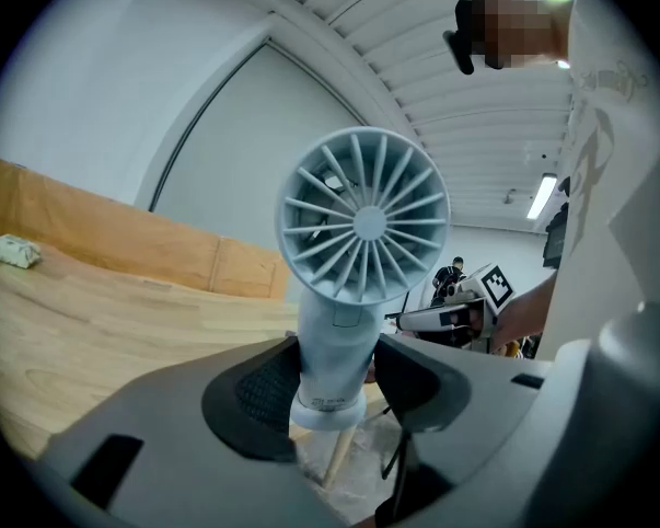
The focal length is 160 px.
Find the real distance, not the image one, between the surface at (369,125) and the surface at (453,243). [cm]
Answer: around 323.6 cm
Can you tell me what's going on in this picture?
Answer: A gripper with black pads is holding a pale device with a round, spoked grille above a light wooden surface, with people and equipment in the background of a white room.
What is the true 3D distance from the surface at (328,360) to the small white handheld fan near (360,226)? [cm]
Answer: around 7.0 cm
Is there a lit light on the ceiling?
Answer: Yes, a bright light is glowing on the ceiling.
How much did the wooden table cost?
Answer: The photo can't show what the wooden table cost.
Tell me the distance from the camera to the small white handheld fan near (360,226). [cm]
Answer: around 5.9 cm
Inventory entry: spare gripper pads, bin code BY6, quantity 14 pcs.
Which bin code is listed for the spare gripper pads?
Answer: Bin code BY6.
